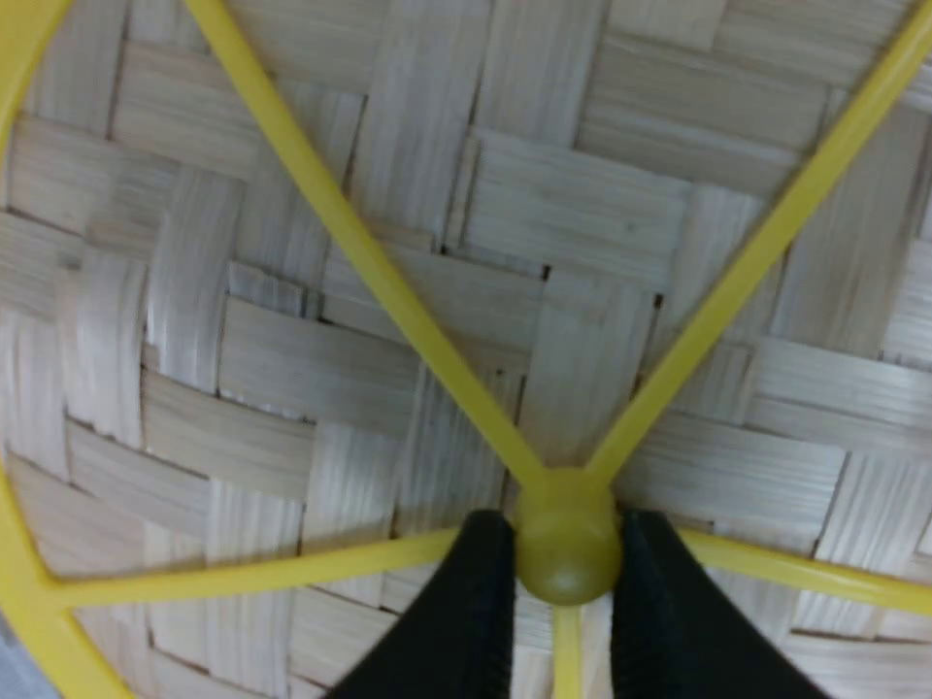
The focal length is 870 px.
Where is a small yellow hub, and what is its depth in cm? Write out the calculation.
Position in the image: (566, 508)
Edge pixels: (568, 468), (568, 605)
Size in the image = 605 - 468 = 137 px
Real size ≈ 1.7 cm
Depth = focal length × real size / size in the image = 870 × 1.7 / 137 = 10.8 cm
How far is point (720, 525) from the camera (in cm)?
11.5
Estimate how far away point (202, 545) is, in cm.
12.7
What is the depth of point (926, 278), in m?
0.109
